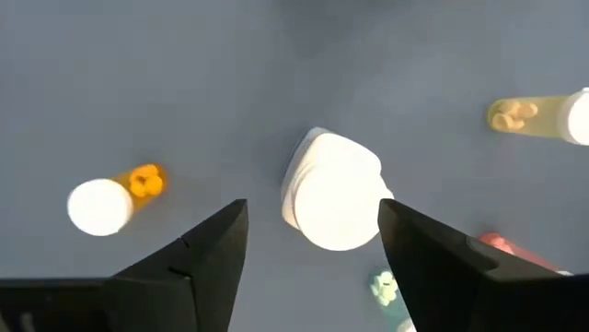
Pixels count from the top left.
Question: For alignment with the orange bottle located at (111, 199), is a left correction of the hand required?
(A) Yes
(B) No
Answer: A

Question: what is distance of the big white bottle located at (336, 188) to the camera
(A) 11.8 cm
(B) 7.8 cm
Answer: A

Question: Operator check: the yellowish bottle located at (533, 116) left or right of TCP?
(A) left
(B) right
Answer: B

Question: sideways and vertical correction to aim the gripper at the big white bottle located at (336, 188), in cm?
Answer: 0.9 cm right, then 0.7 cm up

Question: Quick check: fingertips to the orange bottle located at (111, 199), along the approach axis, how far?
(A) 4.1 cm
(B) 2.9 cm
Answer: B

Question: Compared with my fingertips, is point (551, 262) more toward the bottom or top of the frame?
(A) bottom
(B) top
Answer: A

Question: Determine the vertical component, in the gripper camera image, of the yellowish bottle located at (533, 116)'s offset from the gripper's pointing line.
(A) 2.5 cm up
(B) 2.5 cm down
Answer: A

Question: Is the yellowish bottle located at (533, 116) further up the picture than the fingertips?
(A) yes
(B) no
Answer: A

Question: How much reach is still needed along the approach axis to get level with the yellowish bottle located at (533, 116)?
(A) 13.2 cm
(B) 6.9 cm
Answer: B

